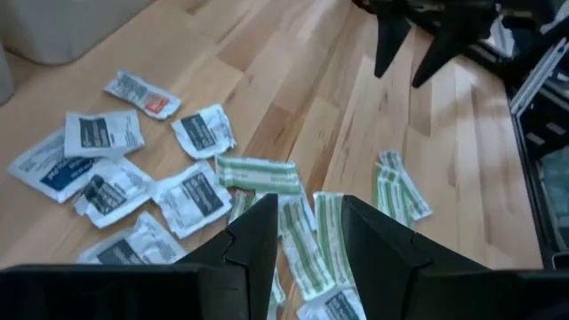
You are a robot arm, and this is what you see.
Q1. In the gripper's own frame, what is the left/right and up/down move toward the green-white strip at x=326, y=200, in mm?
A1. Right by 29 millimetres; down by 79 millimetres

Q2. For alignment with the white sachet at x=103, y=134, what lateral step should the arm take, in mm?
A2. Left by 161 millimetres

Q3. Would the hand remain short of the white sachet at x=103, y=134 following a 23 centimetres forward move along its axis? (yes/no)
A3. No

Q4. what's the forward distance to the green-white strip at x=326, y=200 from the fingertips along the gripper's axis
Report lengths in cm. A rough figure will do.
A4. Approx. 16 centimetres

